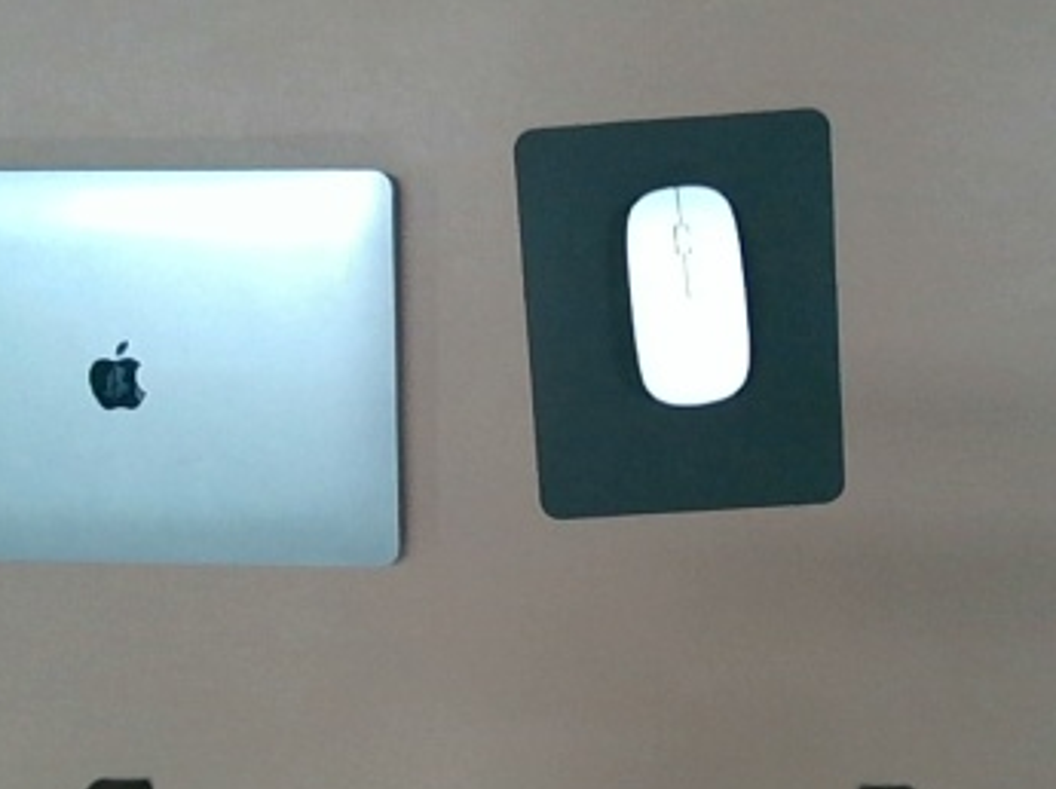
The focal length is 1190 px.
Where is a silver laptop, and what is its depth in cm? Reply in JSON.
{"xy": [117, 368], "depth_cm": 63.5}
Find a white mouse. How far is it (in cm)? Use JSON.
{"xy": [681, 233], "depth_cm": 60.2}
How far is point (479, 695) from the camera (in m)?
0.66
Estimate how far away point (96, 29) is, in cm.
61.7
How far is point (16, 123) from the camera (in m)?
0.62
